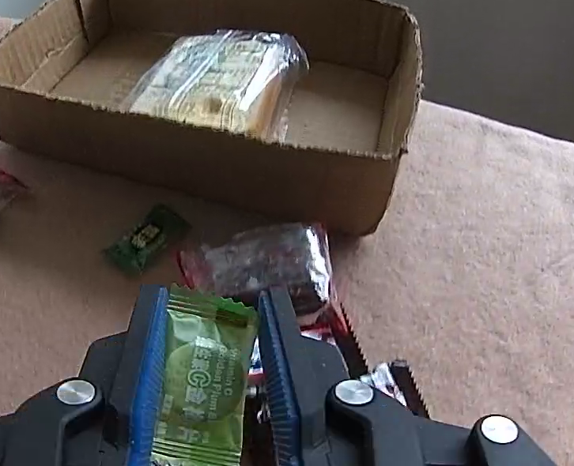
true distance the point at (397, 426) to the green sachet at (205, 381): 5 cm.
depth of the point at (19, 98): 24 cm.
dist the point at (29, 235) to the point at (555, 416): 30 cm.
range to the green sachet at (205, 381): 11 cm.
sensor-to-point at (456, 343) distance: 23 cm.
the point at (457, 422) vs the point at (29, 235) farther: The point at (29, 235).
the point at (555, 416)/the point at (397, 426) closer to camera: The point at (397, 426).
